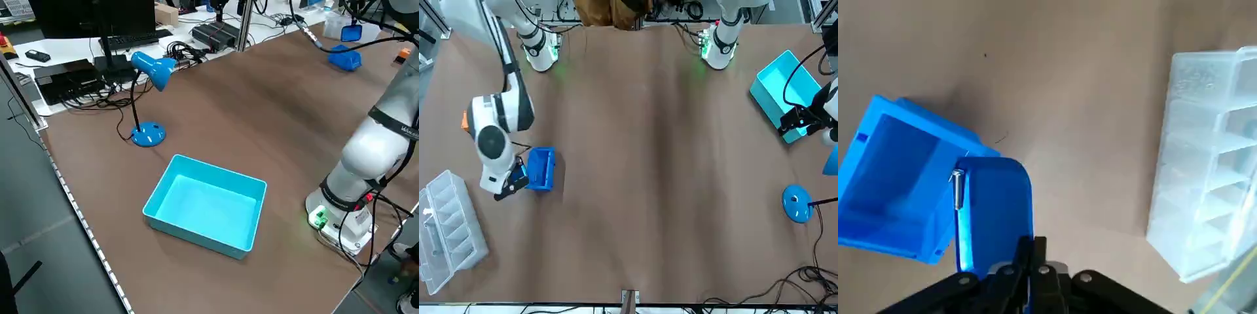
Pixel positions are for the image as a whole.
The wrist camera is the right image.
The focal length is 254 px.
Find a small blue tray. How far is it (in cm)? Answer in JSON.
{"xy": [991, 209], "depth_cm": 15.1}
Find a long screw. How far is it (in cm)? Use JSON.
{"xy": [957, 189], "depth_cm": 14.7}
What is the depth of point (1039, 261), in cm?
11.8
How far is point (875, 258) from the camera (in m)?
0.326
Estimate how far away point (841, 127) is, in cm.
25.9
